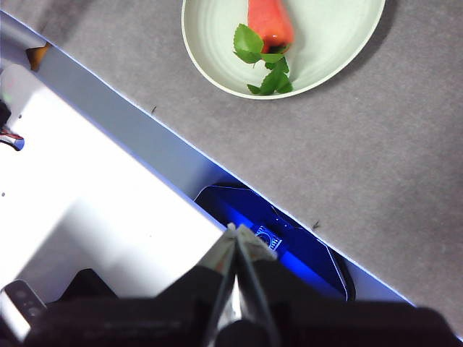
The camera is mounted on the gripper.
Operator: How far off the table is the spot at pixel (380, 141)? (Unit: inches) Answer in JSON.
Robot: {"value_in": 0}
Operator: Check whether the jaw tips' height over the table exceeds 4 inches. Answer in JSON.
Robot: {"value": true}
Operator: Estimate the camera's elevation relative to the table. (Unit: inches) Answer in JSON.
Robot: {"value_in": 12}
